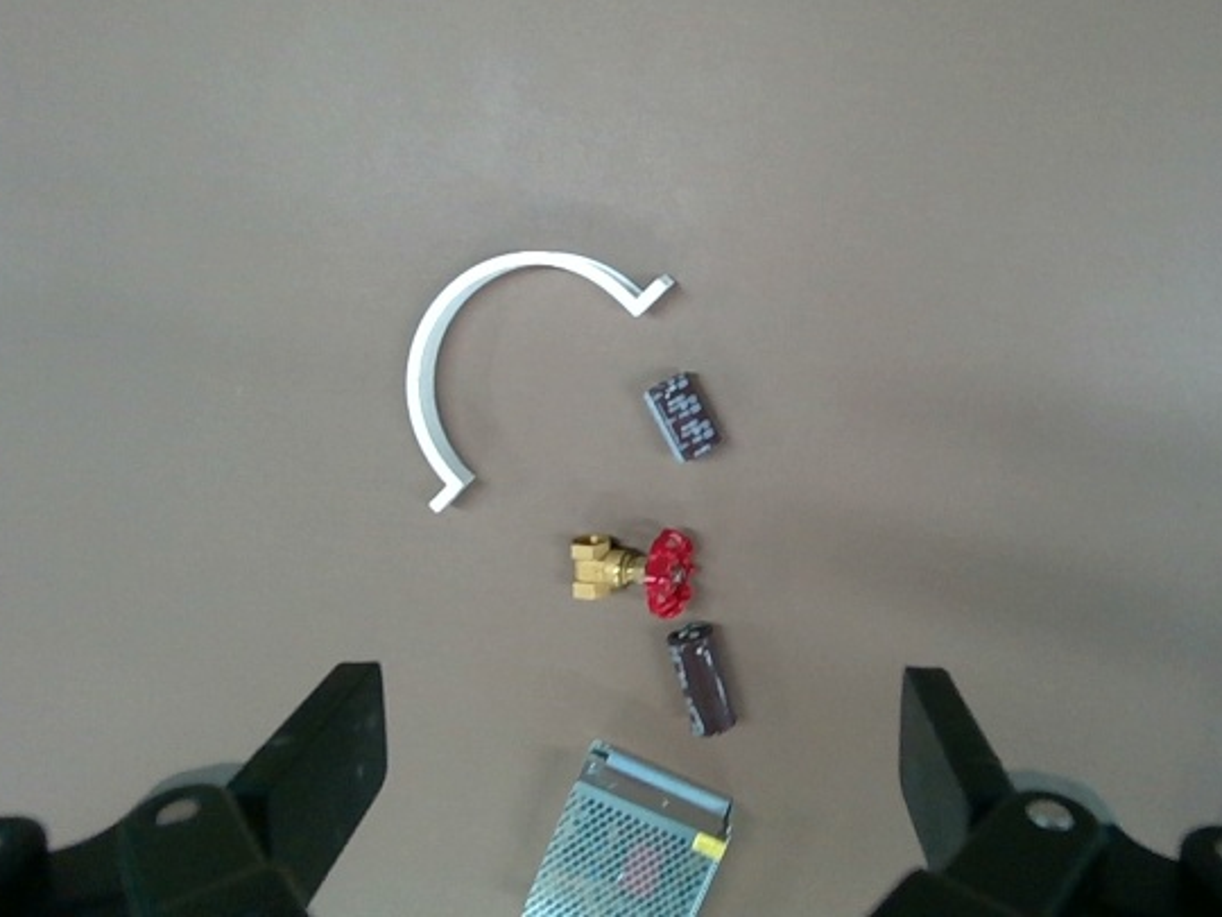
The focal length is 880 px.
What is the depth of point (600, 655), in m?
0.557
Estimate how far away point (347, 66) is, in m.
0.528
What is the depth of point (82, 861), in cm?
10.3
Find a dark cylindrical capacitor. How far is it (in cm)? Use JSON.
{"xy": [693, 644], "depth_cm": 52.7}
